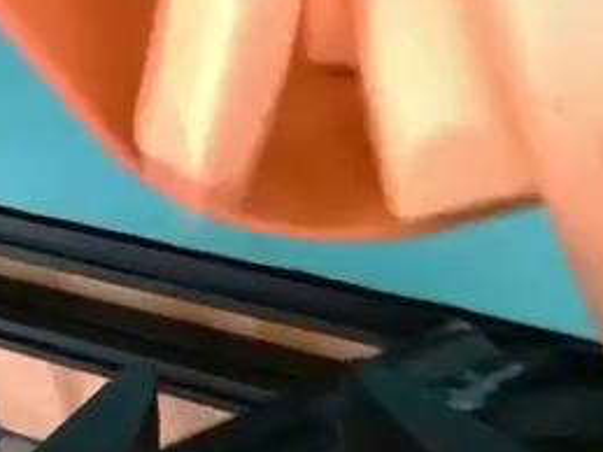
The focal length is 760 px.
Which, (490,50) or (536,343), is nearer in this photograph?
(490,50)

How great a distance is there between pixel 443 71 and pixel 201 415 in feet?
0.658

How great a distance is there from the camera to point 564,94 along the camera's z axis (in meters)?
0.082

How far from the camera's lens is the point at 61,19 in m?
0.105

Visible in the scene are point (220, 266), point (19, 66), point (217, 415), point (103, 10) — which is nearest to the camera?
point (103, 10)

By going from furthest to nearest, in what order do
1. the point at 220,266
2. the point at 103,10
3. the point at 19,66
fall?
the point at 220,266, the point at 19,66, the point at 103,10

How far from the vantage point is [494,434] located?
0.082 meters

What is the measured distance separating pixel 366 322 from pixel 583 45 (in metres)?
0.137

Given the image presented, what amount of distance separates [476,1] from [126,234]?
15.6 centimetres

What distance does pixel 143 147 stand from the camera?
4.22 inches

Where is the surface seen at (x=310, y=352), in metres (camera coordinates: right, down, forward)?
(0.002, 0.040, 0.236)

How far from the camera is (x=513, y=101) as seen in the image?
0.085 meters

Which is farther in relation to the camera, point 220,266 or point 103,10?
point 220,266

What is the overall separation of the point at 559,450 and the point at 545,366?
0.034 m

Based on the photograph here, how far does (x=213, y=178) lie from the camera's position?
10.5 centimetres

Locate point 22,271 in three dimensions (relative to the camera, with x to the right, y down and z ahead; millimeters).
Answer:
(-101, 16, 260)

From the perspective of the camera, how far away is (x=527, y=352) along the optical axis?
0.644 feet

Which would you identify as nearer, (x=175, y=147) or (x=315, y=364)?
(x=175, y=147)

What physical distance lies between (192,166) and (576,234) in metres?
0.048

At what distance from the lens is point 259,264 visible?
0.215 m

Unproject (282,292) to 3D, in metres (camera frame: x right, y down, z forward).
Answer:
(-0.006, 0.019, 0.215)

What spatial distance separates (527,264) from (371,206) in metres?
0.095

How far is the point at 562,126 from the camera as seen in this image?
8.3 centimetres
